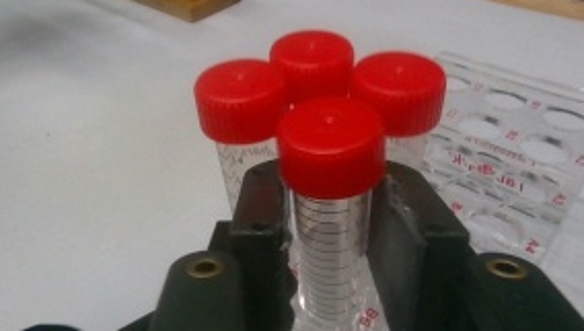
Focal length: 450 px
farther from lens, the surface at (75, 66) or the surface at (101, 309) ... surface at (75, 66)
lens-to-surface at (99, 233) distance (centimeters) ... 23.6
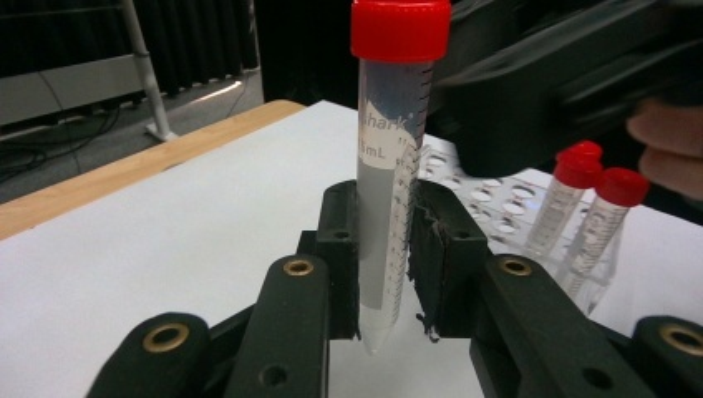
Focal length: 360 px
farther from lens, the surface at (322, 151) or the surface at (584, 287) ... surface at (322, 151)
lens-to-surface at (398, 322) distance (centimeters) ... 25.5
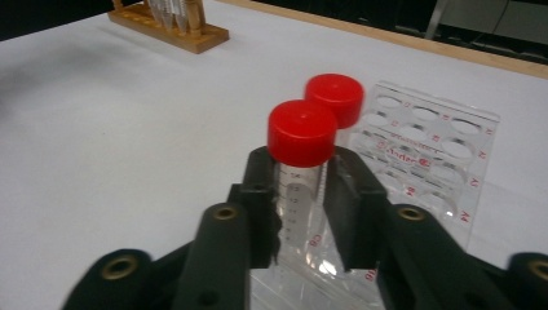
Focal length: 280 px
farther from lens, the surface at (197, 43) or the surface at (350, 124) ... surface at (197, 43)
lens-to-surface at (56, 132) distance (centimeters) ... 28.1
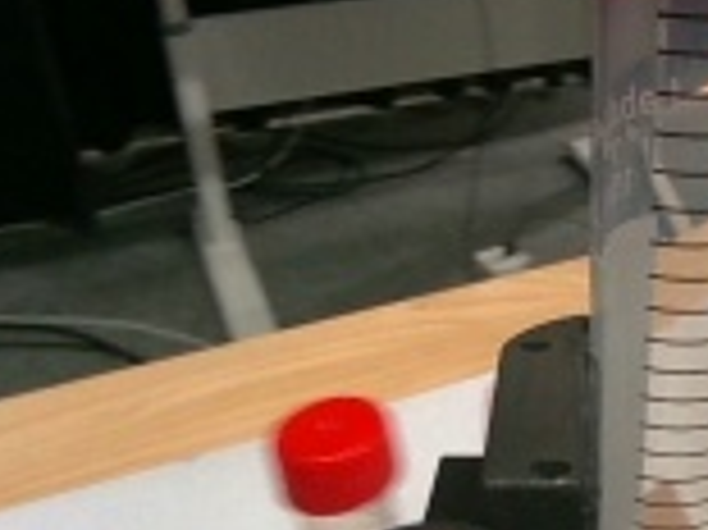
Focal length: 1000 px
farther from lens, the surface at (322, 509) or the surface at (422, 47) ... surface at (422, 47)
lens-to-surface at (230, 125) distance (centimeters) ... 220.9
